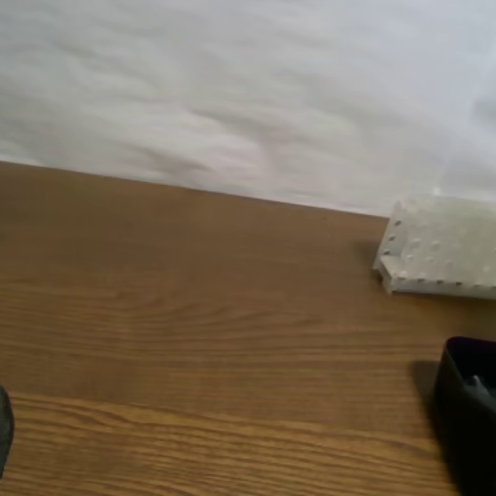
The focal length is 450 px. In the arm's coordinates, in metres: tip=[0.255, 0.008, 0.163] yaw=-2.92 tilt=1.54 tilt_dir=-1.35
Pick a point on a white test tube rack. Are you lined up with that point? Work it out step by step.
White test tube rack: at (470, 248)
Where the gripper would land if lowered straight down: below the image
Offset right in the image ≈ 0.247 m
Offset up in the image ≈ 0.350 m
Image right, in the arm's axes = (cos(yaw), sin(yaw)) = (cos(-2.92), sin(-2.92)) = (-0.976, -0.220)
Image up, in the arm's axes = (-sin(yaw), cos(yaw)) = (0.220, -0.976)
Move = offset right × image right + offset up × image up = 0.247 × (-0.976, -0.220) + 0.350 × (0.220, -0.976) = (-0.164, -0.396) m
Goal = tip + move = (0.255, 0.008) + (-0.164, -0.396) = (0.091, -0.388) m
Length of the move = √((-0.164)² + (-0.396)²) = 0.429 m
Lined up (within 0.02 m)? 0.429 ≥ 0.02, so no
